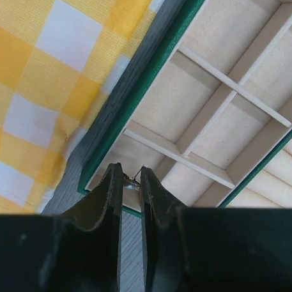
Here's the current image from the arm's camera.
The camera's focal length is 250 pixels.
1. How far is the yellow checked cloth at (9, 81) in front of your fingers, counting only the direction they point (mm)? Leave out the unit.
26
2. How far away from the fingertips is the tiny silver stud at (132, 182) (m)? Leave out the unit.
0.022
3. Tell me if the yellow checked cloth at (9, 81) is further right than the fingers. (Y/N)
N
